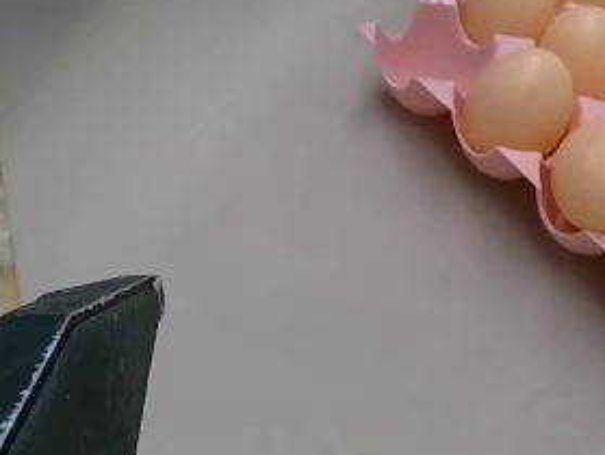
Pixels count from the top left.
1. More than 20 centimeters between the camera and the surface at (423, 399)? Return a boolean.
True
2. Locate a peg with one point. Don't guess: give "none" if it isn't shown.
none
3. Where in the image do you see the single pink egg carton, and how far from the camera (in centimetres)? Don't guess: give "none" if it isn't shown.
(421, 44), 36 centimeters
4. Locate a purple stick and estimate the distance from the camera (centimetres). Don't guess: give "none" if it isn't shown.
none
